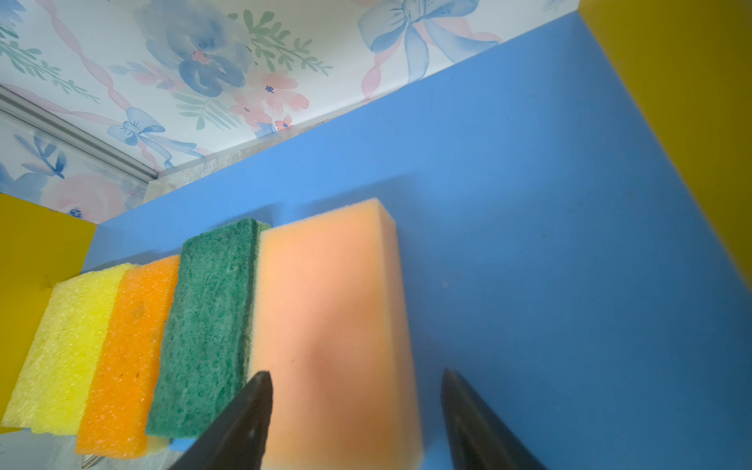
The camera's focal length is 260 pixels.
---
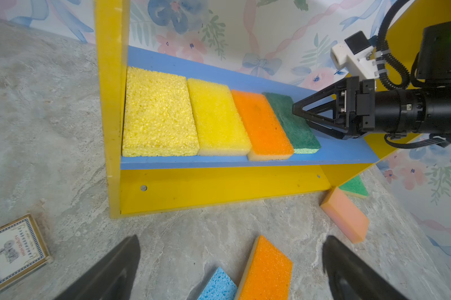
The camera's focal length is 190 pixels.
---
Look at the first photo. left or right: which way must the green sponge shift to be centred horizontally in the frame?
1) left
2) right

2)

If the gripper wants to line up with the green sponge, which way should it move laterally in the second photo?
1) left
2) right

2)

